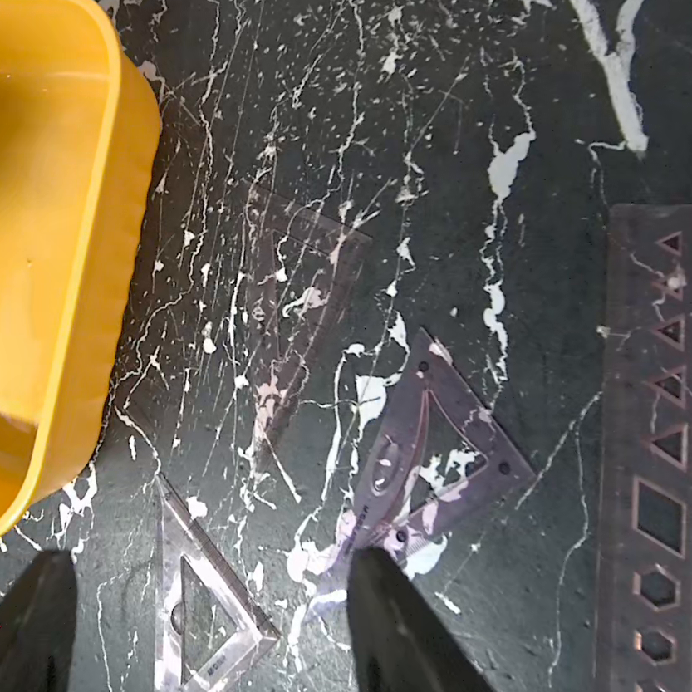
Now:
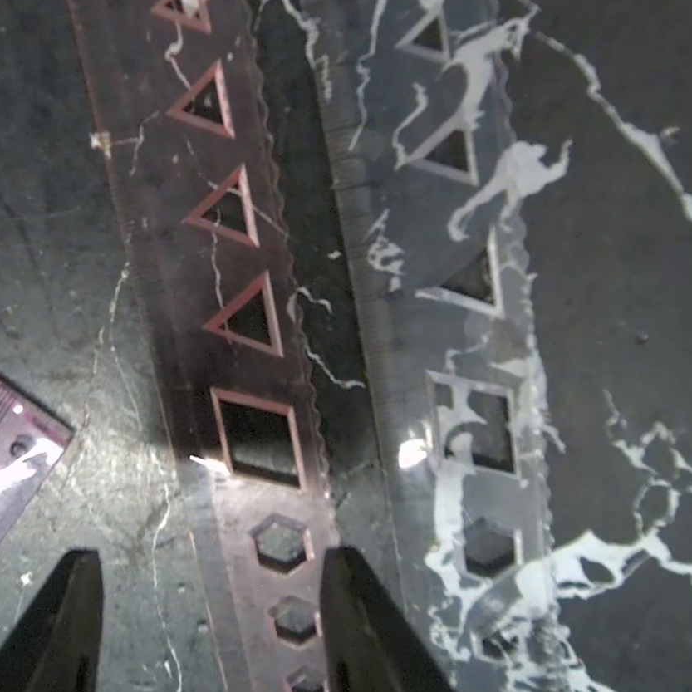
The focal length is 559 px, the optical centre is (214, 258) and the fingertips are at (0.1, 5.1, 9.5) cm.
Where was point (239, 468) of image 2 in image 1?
[641, 527]
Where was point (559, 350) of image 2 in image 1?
out of view
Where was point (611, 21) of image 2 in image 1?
out of view
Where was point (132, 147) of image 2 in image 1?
[621, 338]
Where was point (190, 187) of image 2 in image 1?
[650, 367]
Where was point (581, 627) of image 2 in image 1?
out of view
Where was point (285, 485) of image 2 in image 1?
[670, 549]
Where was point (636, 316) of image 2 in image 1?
out of view
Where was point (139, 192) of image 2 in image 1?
[618, 360]
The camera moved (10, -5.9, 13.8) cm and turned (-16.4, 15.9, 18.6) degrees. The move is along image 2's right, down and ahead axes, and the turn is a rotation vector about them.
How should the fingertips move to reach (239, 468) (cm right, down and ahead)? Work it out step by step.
Match in image 1: (641, 527)
Lens distortion: small
Without the rotation = (641, 527) rotated by (16.4, -15.9, -18.6) degrees = (446, 231)
Shift in y = 231 - 468 = -237 px
Pixels from centre = 231 - 258 = -27 px
Depth = (focal length * move down - pixels from centre * move ahead) / shift = (559 * (-5.9) - (-27) * 13.8) / (-237) = (-3298.1 - (-372.6)) / (-237) = -2925.5 / (-237) = 12.3 cm
Right of the camera ≈ 0.6 cm
Down from the camera ≈ 4.3 cm
Offset = (right, down, depth) - fingertips = (0.6, 4.3, 12.3) - (0.1, 5.1, 9.5) = (0.5, -0.8, 2.8) cm
Between the fingers? no
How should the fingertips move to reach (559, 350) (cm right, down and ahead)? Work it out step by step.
Match in image 1: out of view, so can't triangulate
Estimated depth ≈ 10.5 cm
Right of the camera = (x - centre x) * depth / focal length = (559 - 214) * 10.5 / 559 = 6.5 cm
Down from the camera = (y - centre y) * depth / focal length = (350 - 258) * 10.5 / 559 = 1.7 cm
Offset = (right, down, depth) - fingertips = (6.5, 1.7, 10.5) - (0.1, 5.1, 9.5) = (6.4, -3.4, 1.0) cm
Between the fingers? no
